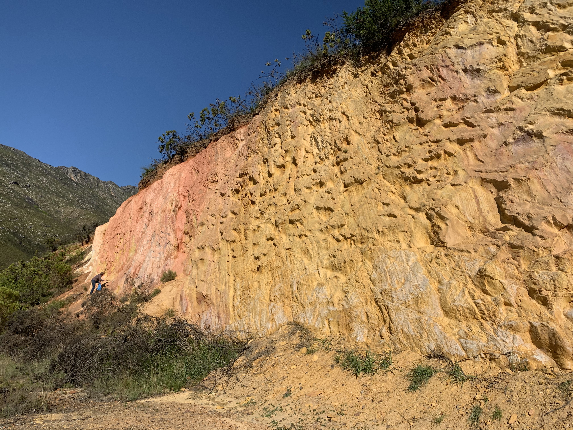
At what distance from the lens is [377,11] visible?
8.88 meters

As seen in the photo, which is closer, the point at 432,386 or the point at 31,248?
the point at 432,386

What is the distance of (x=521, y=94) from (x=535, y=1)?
2.04 meters

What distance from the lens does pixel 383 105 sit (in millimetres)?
7773

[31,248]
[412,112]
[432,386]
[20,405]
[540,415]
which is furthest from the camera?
[31,248]

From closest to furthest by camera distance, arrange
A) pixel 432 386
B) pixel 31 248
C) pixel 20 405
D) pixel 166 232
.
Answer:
pixel 432 386 → pixel 20 405 → pixel 166 232 → pixel 31 248

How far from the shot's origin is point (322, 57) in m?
9.83

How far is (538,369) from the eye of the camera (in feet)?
13.6

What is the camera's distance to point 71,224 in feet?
154

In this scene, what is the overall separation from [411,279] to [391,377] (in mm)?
1494

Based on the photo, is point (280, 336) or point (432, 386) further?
point (280, 336)

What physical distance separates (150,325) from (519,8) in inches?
396

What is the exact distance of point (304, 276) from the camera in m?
7.22

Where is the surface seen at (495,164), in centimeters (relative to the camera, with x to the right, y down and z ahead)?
(325, -79, 558)

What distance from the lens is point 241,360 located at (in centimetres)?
706

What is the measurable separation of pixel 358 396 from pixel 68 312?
11104 millimetres

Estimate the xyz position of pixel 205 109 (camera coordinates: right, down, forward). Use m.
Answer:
(-3.61, -4.68, 15.94)

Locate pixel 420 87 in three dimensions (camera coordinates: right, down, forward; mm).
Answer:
(2712, -2571, 7246)

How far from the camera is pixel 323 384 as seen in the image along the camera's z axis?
548 centimetres

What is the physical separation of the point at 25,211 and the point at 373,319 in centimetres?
4991

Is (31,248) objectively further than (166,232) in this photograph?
Yes

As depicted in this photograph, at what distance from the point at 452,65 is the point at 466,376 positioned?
5.54m

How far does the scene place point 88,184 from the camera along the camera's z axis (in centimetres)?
7319
